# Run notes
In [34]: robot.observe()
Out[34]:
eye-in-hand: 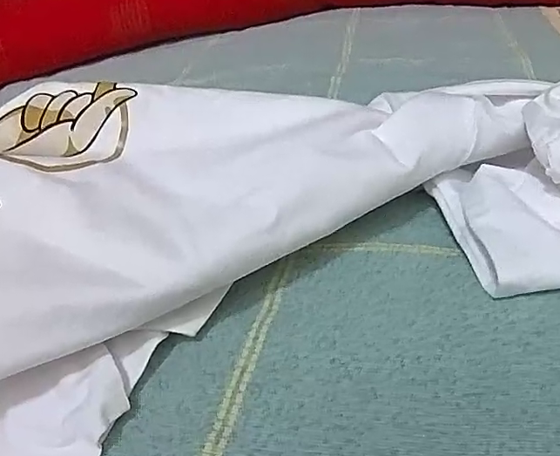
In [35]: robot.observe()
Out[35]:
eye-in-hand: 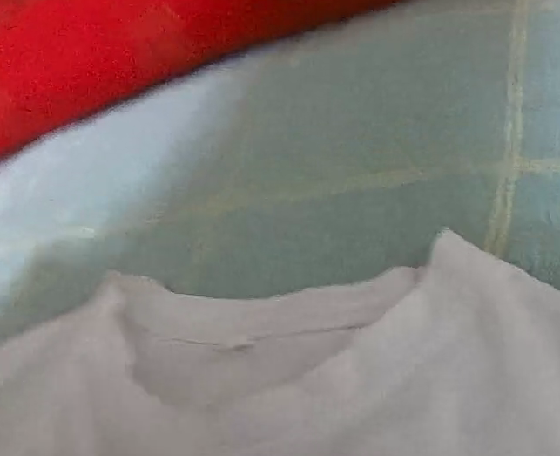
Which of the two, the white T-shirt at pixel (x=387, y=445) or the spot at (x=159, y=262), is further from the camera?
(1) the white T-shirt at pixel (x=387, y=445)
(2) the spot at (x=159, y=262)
2

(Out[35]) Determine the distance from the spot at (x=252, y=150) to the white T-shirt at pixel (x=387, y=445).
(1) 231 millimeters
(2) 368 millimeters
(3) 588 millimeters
1

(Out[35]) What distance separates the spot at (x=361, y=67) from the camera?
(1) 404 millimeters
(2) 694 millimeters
1

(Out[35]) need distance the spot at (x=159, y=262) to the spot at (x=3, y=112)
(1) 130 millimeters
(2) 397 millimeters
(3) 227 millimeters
2

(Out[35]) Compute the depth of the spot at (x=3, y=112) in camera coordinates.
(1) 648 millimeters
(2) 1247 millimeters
1

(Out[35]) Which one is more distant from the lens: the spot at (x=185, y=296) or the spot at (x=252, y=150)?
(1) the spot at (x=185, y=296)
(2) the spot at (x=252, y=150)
2

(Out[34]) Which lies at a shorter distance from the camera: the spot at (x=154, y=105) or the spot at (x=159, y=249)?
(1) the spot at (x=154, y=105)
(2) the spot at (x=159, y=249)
2

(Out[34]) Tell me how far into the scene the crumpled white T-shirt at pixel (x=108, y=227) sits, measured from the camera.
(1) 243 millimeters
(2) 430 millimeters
1

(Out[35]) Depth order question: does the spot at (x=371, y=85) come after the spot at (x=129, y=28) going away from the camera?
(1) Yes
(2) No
2

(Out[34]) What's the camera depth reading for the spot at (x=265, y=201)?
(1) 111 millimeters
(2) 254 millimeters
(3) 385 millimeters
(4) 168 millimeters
2

